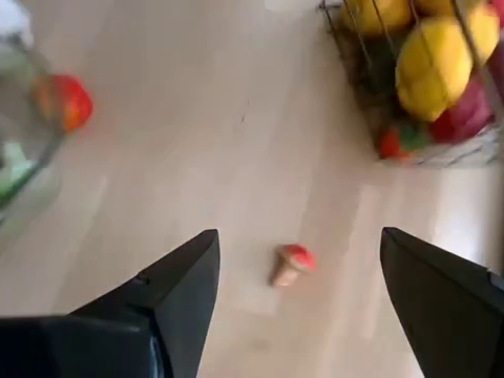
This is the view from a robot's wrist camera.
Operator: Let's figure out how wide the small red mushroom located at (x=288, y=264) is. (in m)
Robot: Around 0.029m, I'd say.
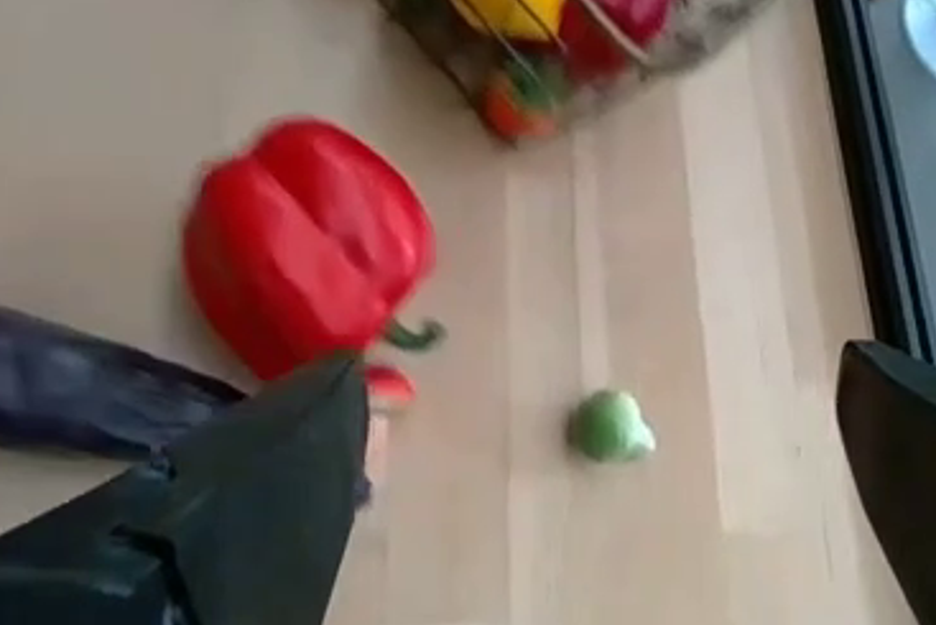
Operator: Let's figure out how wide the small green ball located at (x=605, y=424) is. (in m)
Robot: Around 0.033m, I'd say.
